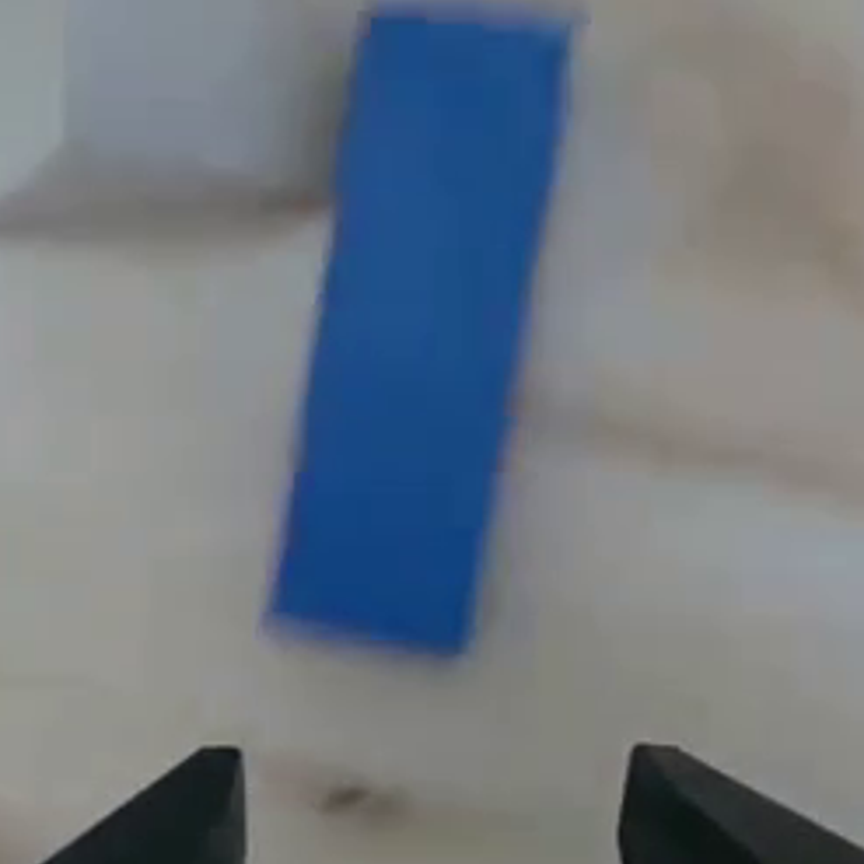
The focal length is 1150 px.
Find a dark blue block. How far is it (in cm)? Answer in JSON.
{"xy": [498, 68], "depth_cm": 12.9}
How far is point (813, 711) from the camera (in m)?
0.142
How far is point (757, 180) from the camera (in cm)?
13.8
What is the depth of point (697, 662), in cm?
14.4
